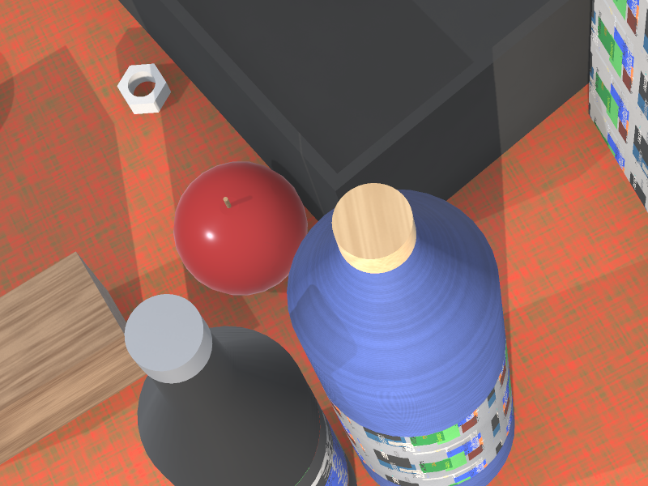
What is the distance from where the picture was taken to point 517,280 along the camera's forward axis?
3.030ft

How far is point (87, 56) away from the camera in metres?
1.009

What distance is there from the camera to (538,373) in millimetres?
904

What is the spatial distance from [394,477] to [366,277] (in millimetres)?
234

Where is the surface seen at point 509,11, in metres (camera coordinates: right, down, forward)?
(0.109, -0.136, 0.978)

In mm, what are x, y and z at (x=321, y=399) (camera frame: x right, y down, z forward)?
(-2, 86, 915)

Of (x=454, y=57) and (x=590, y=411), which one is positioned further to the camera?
(x=454, y=57)

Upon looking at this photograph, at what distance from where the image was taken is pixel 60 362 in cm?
87.1

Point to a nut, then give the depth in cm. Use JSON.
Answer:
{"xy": [138, 78], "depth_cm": 99.1}

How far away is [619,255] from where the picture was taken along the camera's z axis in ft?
3.021

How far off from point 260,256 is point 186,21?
130 mm

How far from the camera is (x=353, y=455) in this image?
0.902 metres

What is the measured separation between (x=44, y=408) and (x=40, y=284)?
0.067 meters

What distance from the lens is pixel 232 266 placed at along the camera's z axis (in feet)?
2.917

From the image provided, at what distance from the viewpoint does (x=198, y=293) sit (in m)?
0.946

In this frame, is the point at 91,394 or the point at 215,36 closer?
the point at 91,394

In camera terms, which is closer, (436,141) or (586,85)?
(436,141)

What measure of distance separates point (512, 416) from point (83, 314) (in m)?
0.231
